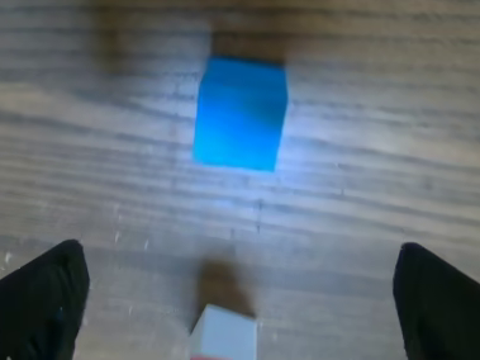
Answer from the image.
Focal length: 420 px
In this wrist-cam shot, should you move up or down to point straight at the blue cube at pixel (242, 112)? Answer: Up.
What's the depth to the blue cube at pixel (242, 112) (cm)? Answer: 12.3 cm.
